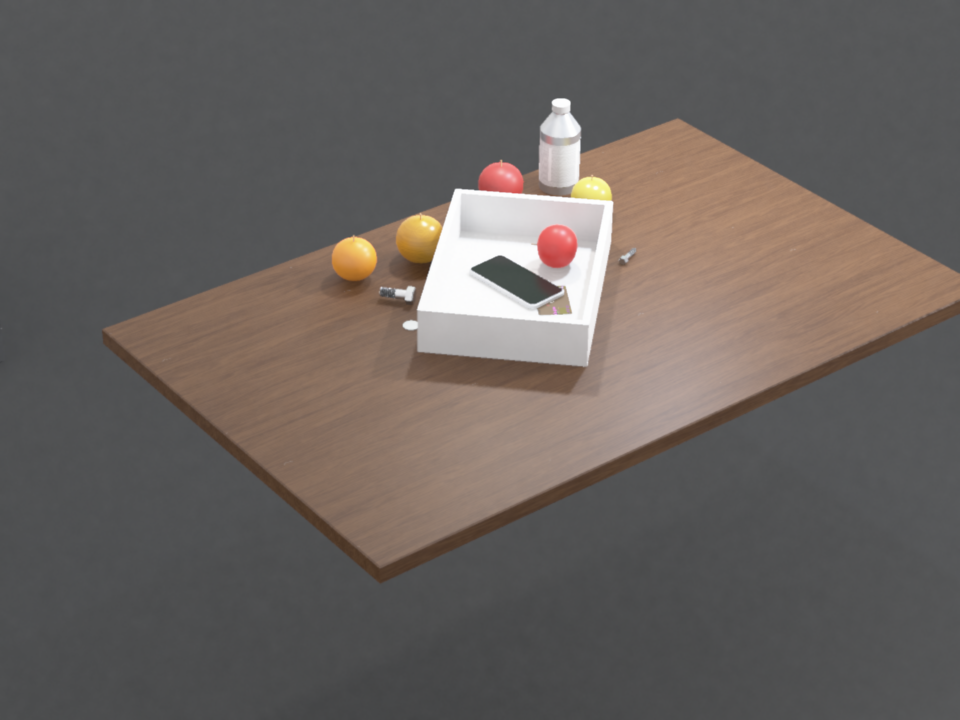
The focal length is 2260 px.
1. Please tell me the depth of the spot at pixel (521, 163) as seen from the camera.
About 575 centimetres.
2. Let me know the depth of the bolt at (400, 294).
About 356 centimetres.
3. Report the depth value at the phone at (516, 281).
About 360 centimetres.
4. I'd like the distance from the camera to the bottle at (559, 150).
About 382 centimetres.
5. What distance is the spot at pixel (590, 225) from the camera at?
About 371 centimetres.
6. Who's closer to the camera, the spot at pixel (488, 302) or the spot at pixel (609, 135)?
The spot at pixel (488, 302).
